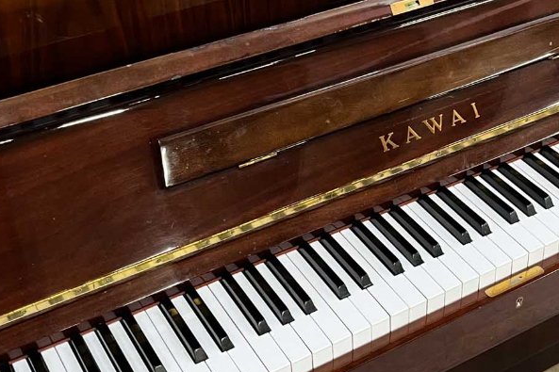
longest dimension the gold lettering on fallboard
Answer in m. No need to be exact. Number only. 0.1
